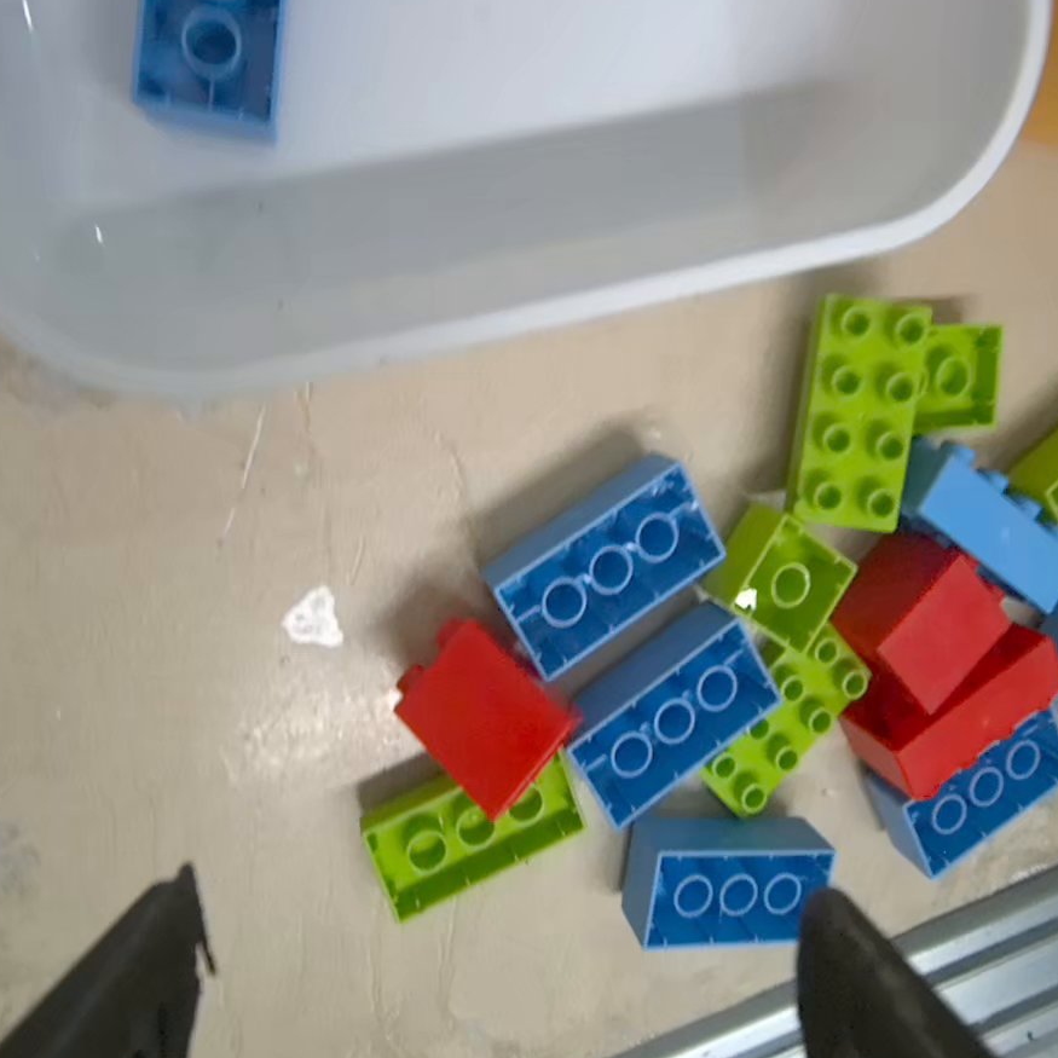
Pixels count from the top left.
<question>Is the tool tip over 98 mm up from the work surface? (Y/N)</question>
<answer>Y</answer>
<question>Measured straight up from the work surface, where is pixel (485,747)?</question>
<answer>39 mm</answer>
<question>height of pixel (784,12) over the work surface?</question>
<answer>0 mm</answer>
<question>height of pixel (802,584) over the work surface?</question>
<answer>20 mm</answer>
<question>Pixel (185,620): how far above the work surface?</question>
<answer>0 mm</answer>
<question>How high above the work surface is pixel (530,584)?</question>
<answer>15 mm</answer>
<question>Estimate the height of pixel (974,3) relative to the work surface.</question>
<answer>54 mm</answer>
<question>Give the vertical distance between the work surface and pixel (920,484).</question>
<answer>26 mm</answer>
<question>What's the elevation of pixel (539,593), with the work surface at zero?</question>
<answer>21 mm</answer>
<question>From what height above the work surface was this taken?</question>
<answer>233 mm</answer>
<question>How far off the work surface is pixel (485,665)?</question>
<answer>31 mm</answer>
